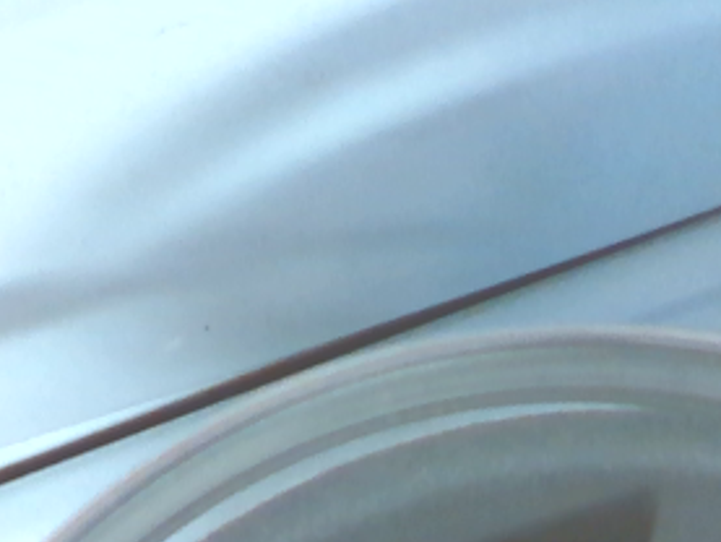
Which one is deeper in the image, the spot at pixel (261, 353) or the spot at pixel (462, 82)?
Answer: The spot at pixel (261, 353)
How far from the camera would you say the spot at pixel (344, 89) is?
Answer: 243mm
Work out how far the spot at pixel (490, 142) is from the spot at pixel (162, 168).
Answer: 59mm
Say whether the spot at pixel (162, 168) is located less than 100mm from the camera that shot this.
Answer: Nope
